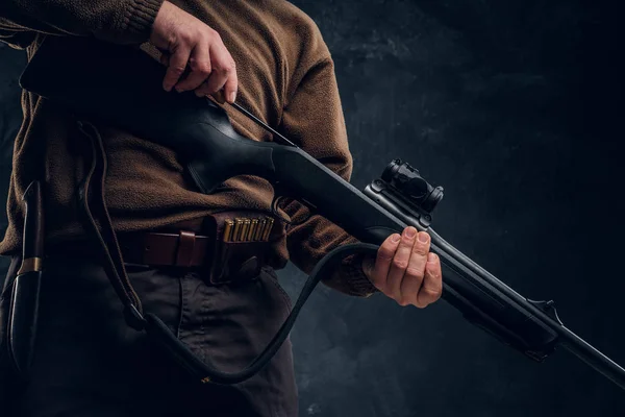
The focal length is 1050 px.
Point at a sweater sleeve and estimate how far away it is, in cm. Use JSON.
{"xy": [333, 152], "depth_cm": 150.9}
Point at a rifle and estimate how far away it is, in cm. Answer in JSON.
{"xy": [291, 178], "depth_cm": 137.8}
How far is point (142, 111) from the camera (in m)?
1.285
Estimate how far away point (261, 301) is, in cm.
141.0
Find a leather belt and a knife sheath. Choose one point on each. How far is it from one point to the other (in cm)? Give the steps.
Leather belt: pixel (167, 248), depth ≈ 130.5 cm
Knife sheath: pixel (28, 283), depth ≈ 126.3 cm
Offset in the image plane ≈ 16.5 cm
Depth offset = 130.5 − 126.3 = 4.2 cm
Distance = √(offset in the image plane² + depth offset²) = √(16.5² + 4.2²) = 17.0 cm
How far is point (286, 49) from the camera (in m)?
1.501
